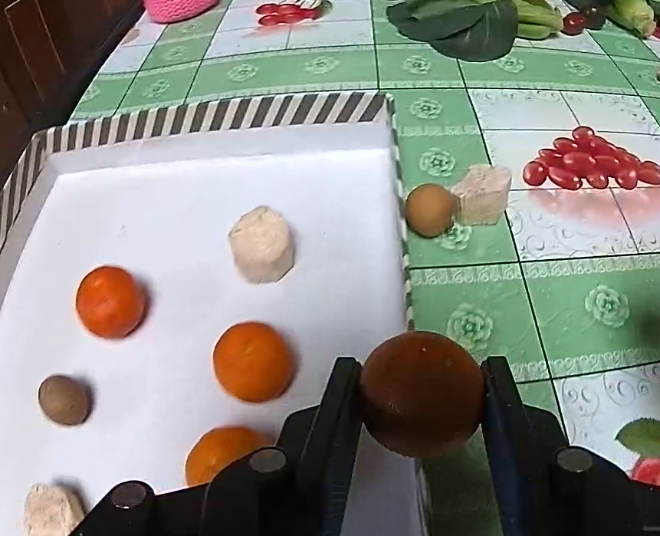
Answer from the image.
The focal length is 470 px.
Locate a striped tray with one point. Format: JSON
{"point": [189, 121]}
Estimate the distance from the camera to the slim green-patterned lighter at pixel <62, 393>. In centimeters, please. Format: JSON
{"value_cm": null}
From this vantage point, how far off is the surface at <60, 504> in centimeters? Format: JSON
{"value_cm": 14.7}
